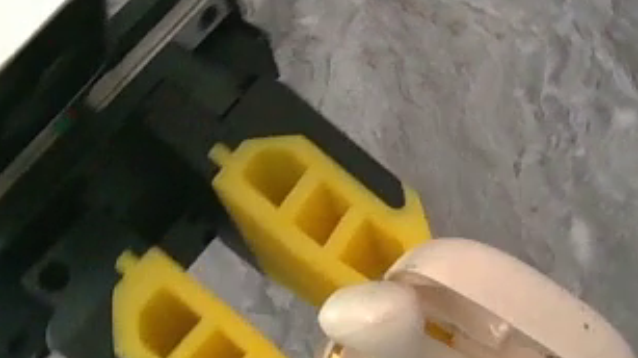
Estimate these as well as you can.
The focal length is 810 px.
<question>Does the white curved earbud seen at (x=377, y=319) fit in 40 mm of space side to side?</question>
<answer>Yep.</answer>
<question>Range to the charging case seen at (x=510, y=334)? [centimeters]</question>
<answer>16 cm.</answer>
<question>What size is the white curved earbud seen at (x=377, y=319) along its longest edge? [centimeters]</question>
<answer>2 cm.</answer>
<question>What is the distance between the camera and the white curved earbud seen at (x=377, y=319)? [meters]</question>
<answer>0.15 m.</answer>
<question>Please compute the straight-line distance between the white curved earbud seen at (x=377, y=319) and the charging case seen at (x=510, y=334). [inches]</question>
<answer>1 in.</answer>
